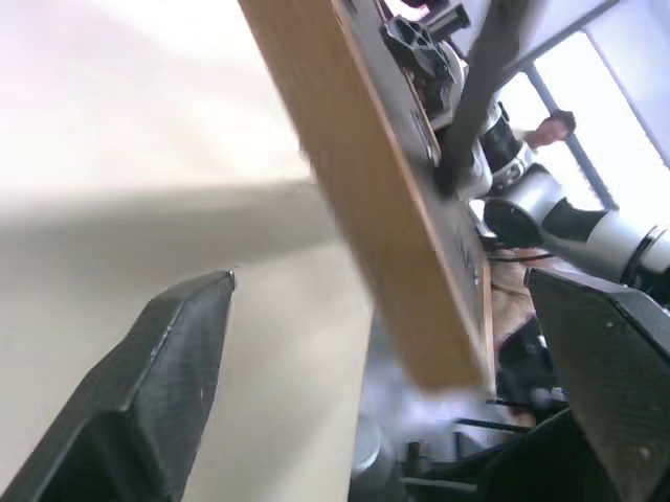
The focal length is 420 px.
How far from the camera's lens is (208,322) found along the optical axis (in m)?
0.083

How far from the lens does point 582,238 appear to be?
1.242 ft

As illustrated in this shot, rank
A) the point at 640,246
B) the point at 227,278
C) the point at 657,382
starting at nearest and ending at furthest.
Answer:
the point at 657,382 → the point at 227,278 → the point at 640,246

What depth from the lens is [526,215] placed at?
0.403 m

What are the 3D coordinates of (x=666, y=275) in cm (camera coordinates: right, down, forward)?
(27.0, 1.9, 33.2)

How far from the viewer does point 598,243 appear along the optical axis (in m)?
0.367

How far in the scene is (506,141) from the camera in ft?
1.212

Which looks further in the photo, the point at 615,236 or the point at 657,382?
the point at 615,236

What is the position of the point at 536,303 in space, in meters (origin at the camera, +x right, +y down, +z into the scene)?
(0.049, 0.012, 0.100)

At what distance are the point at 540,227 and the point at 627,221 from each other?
0.072m

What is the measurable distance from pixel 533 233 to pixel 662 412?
38.7 cm

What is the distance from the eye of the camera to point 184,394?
7.0 cm

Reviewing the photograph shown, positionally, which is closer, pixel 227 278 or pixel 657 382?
pixel 657 382

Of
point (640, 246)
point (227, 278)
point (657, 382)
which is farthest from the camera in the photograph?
point (640, 246)

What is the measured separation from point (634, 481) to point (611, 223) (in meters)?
0.366

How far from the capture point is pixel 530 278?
0.338ft

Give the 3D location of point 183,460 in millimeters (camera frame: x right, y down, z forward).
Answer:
(-26, 35, 69)

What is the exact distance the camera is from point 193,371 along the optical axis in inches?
2.91

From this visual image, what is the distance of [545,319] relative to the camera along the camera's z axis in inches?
3.75

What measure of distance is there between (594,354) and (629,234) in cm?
34.8

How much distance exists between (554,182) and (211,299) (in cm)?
42.1

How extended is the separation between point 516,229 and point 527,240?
0.054ft
